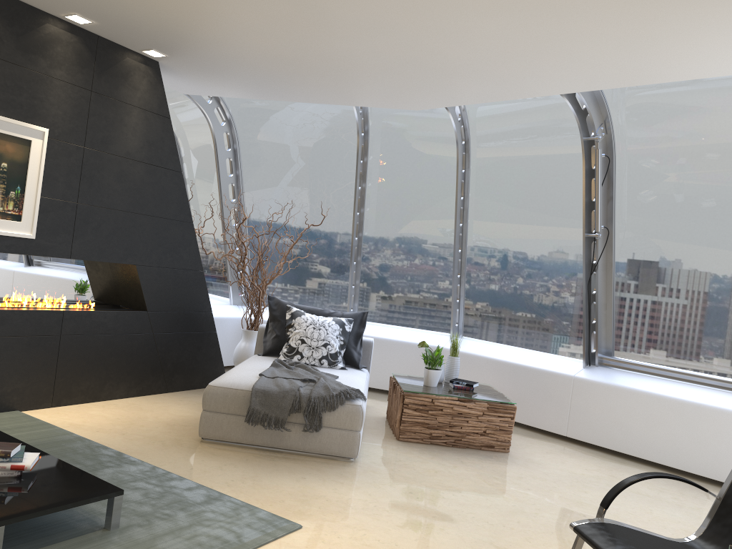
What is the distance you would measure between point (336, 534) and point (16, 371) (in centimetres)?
284

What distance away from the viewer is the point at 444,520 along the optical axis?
3617 mm

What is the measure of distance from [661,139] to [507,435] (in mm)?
2869

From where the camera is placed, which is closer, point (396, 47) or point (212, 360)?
point (396, 47)

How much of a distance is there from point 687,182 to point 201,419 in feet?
14.5

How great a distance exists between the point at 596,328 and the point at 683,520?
217 centimetres

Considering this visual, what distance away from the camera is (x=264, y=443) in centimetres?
448

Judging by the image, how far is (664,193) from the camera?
18.3 feet

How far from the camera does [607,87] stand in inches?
181

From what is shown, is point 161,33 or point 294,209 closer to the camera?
point 161,33

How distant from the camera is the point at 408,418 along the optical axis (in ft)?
17.1

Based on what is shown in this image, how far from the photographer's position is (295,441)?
4469mm

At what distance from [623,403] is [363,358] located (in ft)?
7.94

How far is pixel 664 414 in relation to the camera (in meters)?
5.38

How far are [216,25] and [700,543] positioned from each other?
4.11 meters

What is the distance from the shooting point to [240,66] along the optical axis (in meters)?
5.24

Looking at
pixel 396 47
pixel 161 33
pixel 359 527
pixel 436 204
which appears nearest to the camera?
pixel 359 527

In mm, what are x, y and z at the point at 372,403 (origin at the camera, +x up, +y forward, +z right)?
(-1344, 6602, 71)

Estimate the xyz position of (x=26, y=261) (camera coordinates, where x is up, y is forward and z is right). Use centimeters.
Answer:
(10, 499, -267)

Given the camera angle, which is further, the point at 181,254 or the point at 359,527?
the point at 181,254

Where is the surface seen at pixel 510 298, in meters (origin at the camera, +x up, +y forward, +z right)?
(-0.26, 6.92, 1.58)

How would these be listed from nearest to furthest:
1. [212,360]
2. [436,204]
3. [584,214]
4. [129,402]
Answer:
[129,402], [584,214], [212,360], [436,204]

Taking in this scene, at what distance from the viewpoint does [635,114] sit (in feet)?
18.1
